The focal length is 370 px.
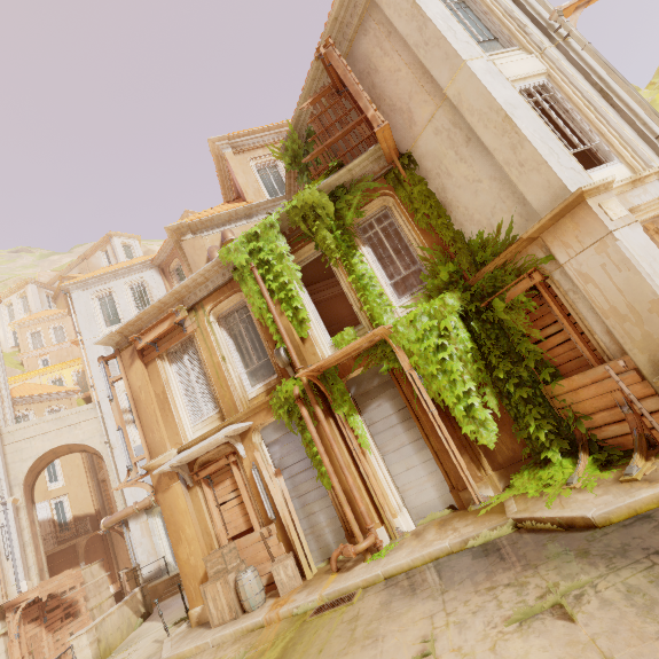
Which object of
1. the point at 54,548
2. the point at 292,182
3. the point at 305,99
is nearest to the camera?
the point at 305,99

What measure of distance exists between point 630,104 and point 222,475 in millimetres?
13818

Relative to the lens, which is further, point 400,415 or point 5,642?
point 5,642

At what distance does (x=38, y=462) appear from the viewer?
2262 centimetres

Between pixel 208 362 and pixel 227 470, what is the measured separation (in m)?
3.30

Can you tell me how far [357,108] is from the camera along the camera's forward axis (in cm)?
1049

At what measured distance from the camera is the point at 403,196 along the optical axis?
979 cm

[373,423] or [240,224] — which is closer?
[373,423]

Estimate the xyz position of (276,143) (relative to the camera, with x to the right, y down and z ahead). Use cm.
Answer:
(-252, -891, 1754)

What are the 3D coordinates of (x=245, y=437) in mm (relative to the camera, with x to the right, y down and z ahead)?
(-2401, 3099, 10677)

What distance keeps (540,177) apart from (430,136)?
10.3ft

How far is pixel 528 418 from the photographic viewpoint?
784 centimetres

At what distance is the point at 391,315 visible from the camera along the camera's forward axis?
31.1ft

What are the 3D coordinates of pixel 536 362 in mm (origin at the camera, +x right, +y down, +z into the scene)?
(4568, 730, 7960)

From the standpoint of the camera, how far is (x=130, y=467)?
1156 centimetres

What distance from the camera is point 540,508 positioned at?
6.41m

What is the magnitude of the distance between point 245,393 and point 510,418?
7.29 m

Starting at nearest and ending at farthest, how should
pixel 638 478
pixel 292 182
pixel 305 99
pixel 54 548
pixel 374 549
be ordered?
pixel 638 478 < pixel 374 549 < pixel 305 99 < pixel 292 182 < pixel 54 548

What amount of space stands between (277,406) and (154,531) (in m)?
17.6

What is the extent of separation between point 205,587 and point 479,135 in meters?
12.5

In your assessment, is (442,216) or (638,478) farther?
(442,216)

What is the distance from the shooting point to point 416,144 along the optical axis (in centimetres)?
942

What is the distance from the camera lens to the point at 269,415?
413 inches
